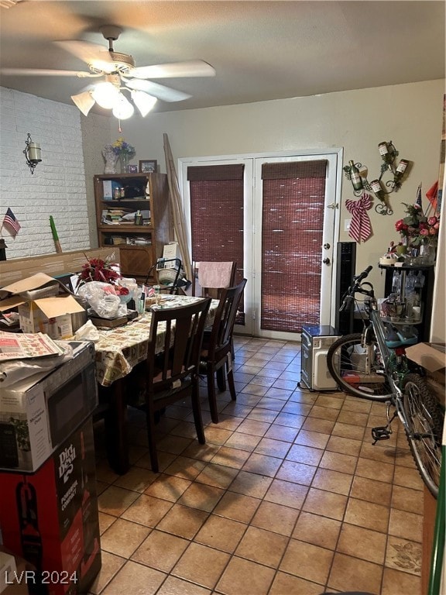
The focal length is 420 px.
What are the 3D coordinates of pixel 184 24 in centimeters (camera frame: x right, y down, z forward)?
(-22, -157, 242)

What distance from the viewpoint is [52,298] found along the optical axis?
230 centimetres

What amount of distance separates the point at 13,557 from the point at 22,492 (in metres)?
0.19

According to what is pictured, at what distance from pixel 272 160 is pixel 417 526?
3.53 m

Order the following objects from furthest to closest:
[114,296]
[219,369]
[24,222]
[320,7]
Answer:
[24,222] → [219,369] → [114,296] → [320,7]

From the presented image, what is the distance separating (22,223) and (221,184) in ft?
6.90

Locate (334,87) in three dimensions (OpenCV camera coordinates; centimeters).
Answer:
(102, -193, 388)

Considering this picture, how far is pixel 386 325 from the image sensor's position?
330 centimetres

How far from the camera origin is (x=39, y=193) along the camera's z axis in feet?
13.8

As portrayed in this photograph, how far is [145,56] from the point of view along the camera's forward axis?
2.97 meters

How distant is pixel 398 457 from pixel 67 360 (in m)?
2.09

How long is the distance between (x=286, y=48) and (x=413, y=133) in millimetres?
1669

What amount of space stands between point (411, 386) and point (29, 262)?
122 inches

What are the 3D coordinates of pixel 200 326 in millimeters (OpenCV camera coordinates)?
(-140, 178, 2584)

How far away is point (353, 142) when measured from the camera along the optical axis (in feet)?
13.4

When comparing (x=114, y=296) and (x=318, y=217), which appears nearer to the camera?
(x=114, y=296)

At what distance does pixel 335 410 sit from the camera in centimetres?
315

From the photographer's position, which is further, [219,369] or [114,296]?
[219,369]

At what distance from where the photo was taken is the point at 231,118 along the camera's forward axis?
4500 mm

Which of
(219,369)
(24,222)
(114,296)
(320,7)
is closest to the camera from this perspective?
(320,7)

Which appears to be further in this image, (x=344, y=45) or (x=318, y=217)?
(x=318, y=217)

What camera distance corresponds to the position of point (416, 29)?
2.54 m

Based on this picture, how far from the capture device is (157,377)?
98.0 inches
